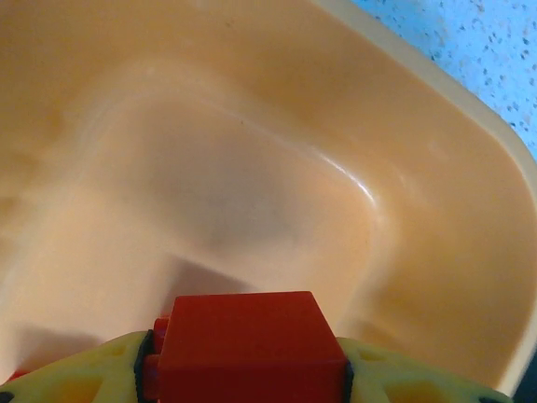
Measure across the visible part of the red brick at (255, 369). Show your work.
Physical size ≈ 3.9 cm
Edges: (157, 369), (345, 369)
Apparent size = 345 − 157 = 188 px
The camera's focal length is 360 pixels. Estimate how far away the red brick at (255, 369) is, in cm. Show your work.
Depth = focal length × physical size / apparent size = 360 × 3.9 / 188 = 7.5 cm
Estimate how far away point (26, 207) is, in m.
0.121
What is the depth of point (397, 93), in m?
0.096
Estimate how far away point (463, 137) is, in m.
0.097
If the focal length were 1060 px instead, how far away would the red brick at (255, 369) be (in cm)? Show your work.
Depth = focal length × physical size / apparent size = 1060 × 3.9 / 188 = 22.0 cm
